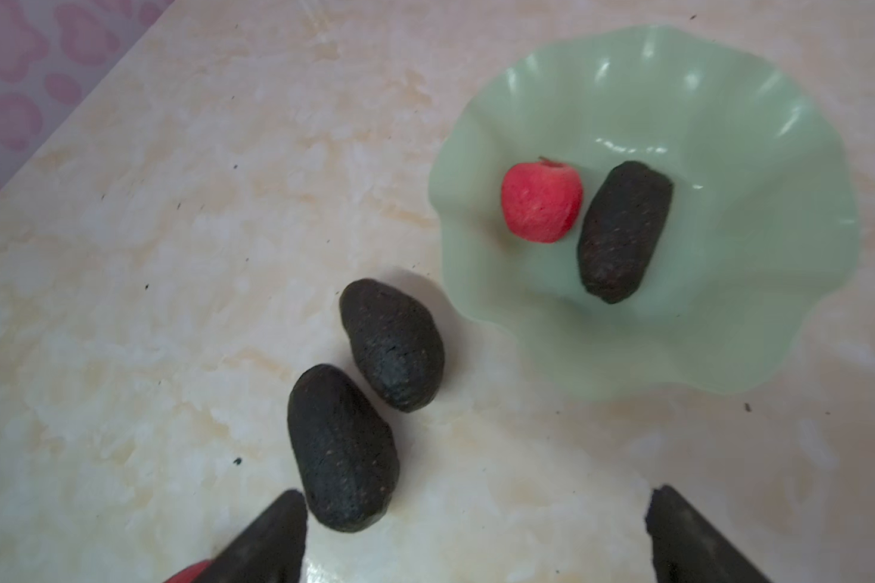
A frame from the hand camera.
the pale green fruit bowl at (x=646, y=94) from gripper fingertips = 0.275 m
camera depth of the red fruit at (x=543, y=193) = 0.246 m
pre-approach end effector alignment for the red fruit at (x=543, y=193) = 0.045 m right, 0.022 m up
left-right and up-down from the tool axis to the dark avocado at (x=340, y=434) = 0.070 m left, 0.080 m down
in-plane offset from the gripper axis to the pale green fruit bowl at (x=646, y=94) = 0.121 m right, 0.072 m up
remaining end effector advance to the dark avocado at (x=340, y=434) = 0.099 m
